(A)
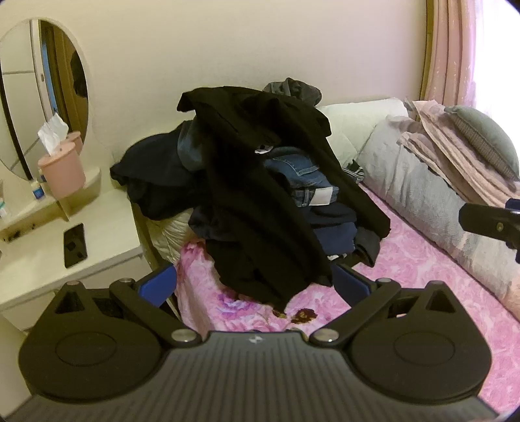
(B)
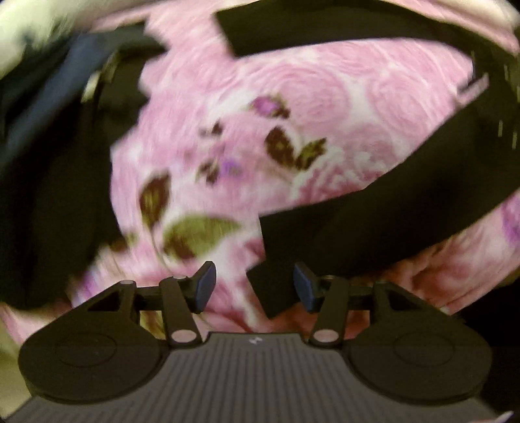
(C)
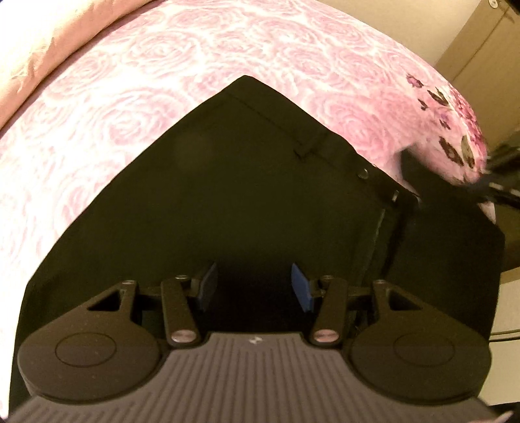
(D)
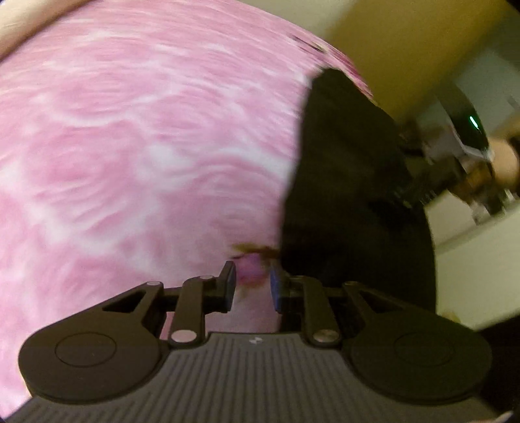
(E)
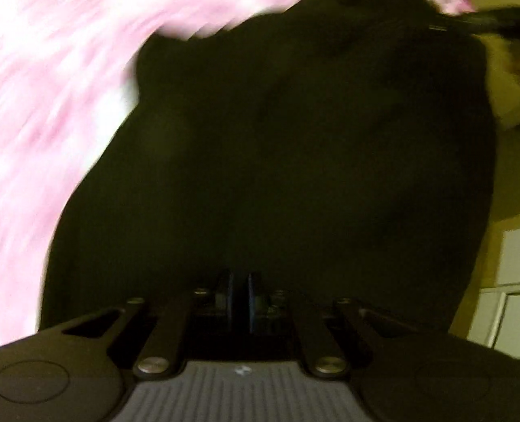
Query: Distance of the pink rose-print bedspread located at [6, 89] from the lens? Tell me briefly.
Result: Roughly 15.5cm.
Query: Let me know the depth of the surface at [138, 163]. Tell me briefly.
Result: 15.9cm.
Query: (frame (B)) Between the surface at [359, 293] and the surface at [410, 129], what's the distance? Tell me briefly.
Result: About 23.0cm apart.
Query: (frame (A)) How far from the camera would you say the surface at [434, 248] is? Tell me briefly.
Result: Around 52.7cm.
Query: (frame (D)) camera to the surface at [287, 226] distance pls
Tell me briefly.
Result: 23.0cm.
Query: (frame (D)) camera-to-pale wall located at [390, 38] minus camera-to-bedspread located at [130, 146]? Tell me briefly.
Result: The pale wall located at [390, 38] is 69.3cm farther back.
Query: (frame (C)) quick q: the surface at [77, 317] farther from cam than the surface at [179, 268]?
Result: No.
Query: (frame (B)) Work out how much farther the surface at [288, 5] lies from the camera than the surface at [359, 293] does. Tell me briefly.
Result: About 22.5cm further away.
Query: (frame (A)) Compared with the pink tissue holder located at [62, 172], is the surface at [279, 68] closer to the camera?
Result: No.
